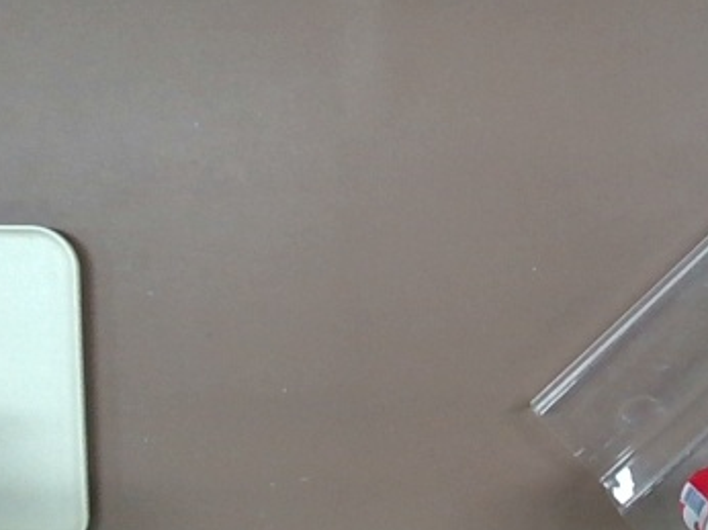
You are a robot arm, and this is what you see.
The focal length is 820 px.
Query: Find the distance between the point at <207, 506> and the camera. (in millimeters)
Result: 643 millimeters
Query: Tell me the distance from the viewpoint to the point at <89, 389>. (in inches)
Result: 25.6 inches
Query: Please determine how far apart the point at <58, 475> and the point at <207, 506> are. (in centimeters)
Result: 11.4 centimeters
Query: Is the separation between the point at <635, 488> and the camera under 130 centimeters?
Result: yes
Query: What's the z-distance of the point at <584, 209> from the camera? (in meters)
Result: 0.592 meters
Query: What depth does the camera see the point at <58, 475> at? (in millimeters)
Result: 655 millimeters
